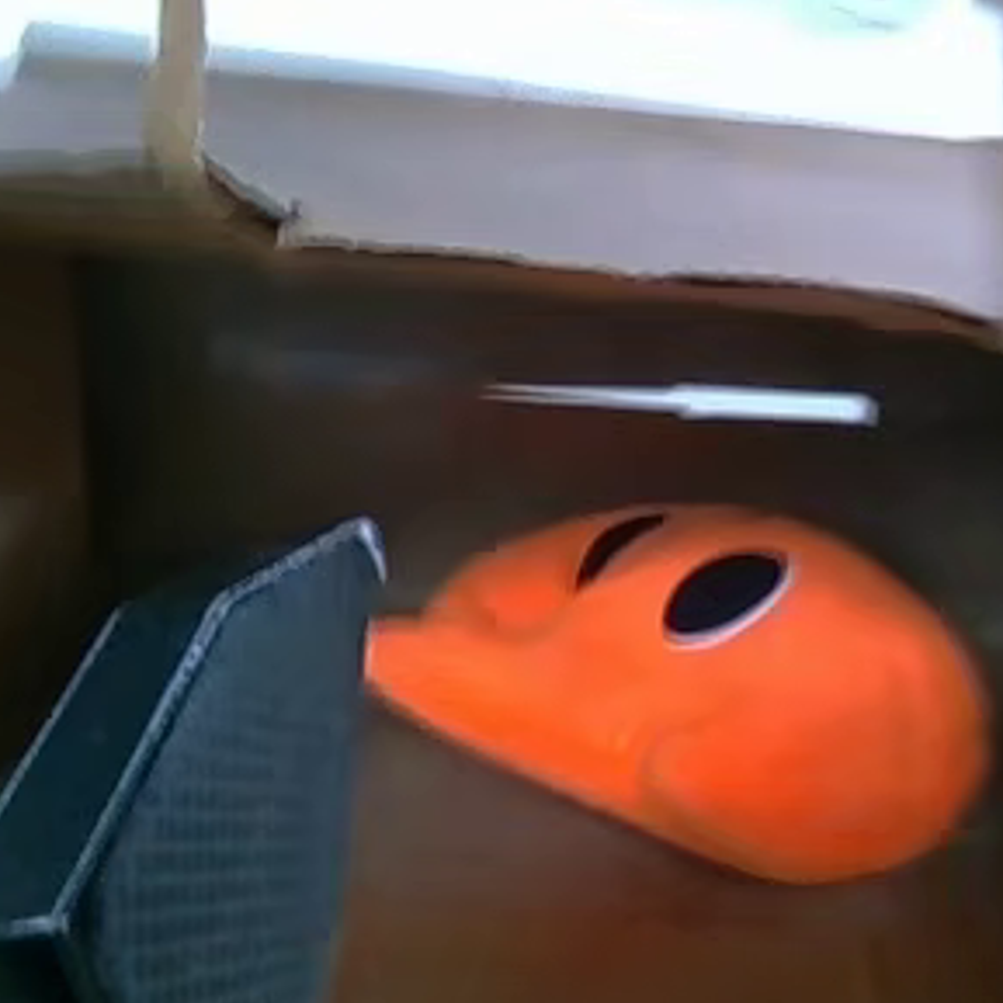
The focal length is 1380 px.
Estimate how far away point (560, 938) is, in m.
0.199
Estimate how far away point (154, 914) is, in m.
0.065
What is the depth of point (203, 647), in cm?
7.4
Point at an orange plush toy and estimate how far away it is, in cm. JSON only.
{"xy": [713, 675], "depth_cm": 21.1}
